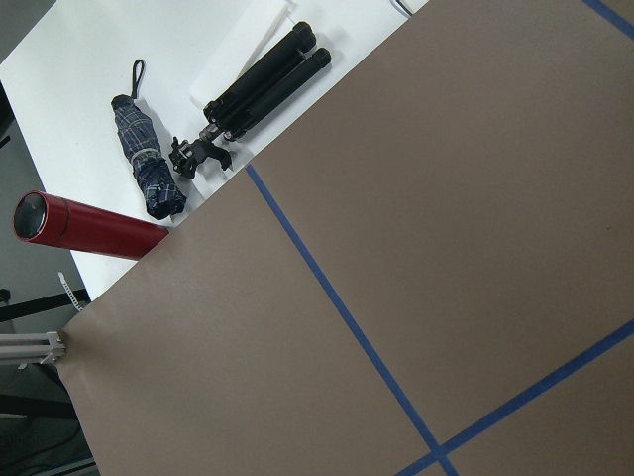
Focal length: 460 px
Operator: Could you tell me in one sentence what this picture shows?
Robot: It shows a tabletop with a brown surface marked by blue lines, and a folded tripod, a folded umbrella and a red cylindrical container gathered near its edge.
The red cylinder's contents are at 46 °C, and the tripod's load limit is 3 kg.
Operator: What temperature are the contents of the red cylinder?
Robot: 46 °C
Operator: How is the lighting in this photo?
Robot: The lighting is somewhat dim, with the white tabletop looking much brighter than the brown surface.
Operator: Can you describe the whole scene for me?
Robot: A large brown surface crossed by blue lines fills most of the view, lying over a white tabletop. On the white part are a folded black tripod, a dark patterned umbrella folded up with a wrist loop, and a white object, while a shiny red cylinder stands by the brown edge. Past the table on the left, a grey floor and some dark and pale equipment can be seen.
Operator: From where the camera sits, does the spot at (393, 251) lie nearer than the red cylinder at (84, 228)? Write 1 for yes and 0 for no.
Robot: 1
